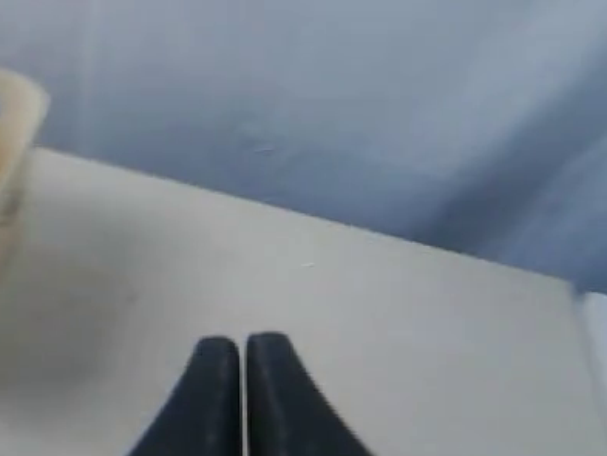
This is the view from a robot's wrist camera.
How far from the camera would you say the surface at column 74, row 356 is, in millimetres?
617 mm
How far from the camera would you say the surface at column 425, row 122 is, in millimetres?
857 mm
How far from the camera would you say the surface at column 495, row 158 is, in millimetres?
874 mm
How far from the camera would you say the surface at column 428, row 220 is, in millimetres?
939 mm
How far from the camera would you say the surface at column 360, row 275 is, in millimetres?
791 mm
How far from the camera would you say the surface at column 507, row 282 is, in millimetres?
851 mm
